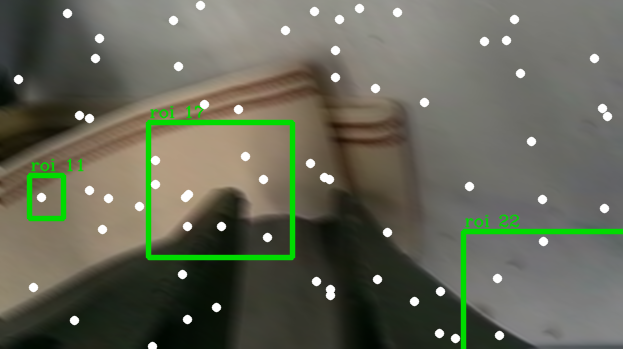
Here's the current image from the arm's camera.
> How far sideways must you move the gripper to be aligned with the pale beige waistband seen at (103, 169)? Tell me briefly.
4.5 cm to the left, more or less.
